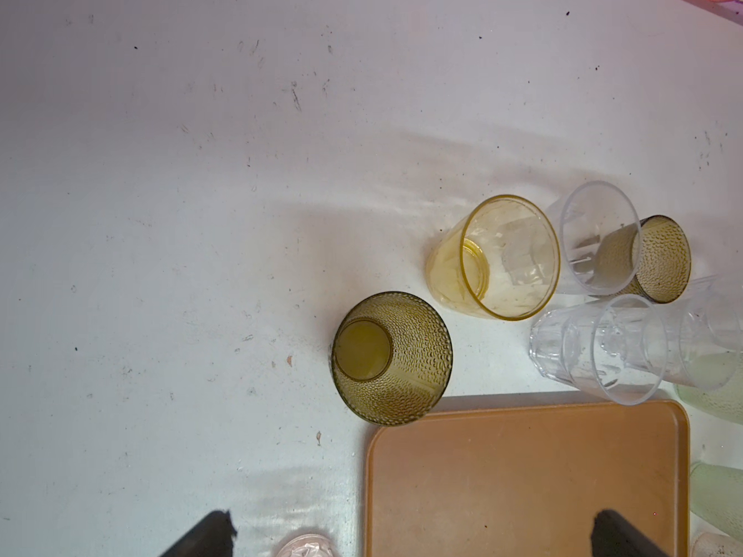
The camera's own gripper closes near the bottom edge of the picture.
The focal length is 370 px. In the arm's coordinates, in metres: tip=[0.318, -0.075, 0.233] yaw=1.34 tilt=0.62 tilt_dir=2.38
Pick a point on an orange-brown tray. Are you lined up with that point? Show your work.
Orange-brown tray: pixel (491, 487)
Going straight down, the gripper lands at: (314, 406)
Error right in the picture ≈ 0.164 m
Error up in the picture ≈ -0.080 m
Picture right, in the arm's axes = (cos(yaw), sin(yaw)) = (cos(1.34), sin(1.34)) = (0.229, 0.973)
Picture up, in the arm's axes = (-sin(yaw), cos(yaw)) = (-0.973, 0.229)
Move = error right × picture right + error up × picture up = 0.164 × (0.229, 0.973) + (-0.080) × (-0.973, 0.229) = (0.115, 0.141) m
New position = tip + move = (0.318, -0.075) + (0.115, 0.141) = (0.433, 0.066) m
Distance to move = √(0.115² + 0.141²) = 0.182 m
Lined up (within 0.02 m)? 0.182 ≥ 0.02, so no
